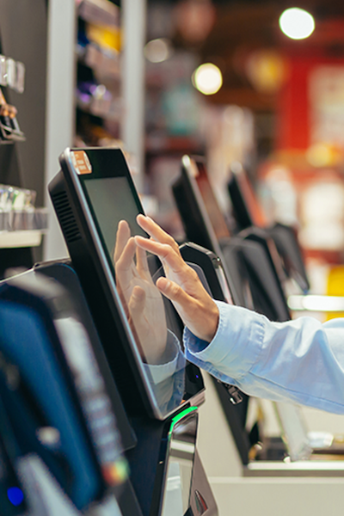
The shirt cuff measures 10 centimetres across.
Measured from the camera, the touchscreen monitor at x=121, y=282 is 122 centimetres away.
The z-distance from the camera to the shirt cuff is 134 centimetres.
The longest visible dimension of the touchscreen monitor at x=121, y=282 is 34 centimetres.
